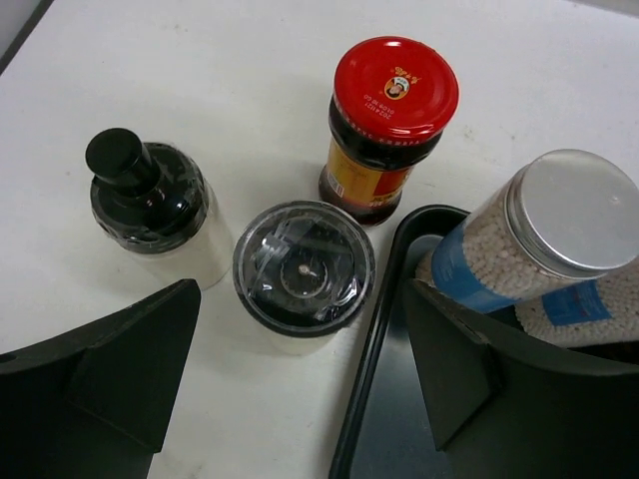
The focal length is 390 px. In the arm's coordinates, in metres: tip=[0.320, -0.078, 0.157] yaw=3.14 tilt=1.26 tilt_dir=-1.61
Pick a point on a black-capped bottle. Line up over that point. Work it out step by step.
Black-capped bottle: at (145, 201)
Where the gripper would land: (297, 298)
Offset right in the image: about -0.074 m
Offset up in the image: about 0.050 m
Image right, in the arm's axes = (cos(yaw), sin(yaw)) = (cos(3.14), sin(3.14)) = (-1.000, 0.002)
Image up, in the arm's axes = (-sin(yaw), cos(yaw)) = (-0.002, -1.000)
Move = offset right * image right + offset up * image up = -0.074 * (-1.000, 0.002) + 0.050 * (-0.002, -1.000) = (0.074, -0.050) m
New position = tip + move = (0.320, -0.078) + (0.074, -0.050) = (0.394, -0.128) m
Length of the move = sqrt(0.074^2 + (-0.050)^2) = 0.089 m
Lined up already (within 0.02 m)? 0.089 >= 0.02, so no
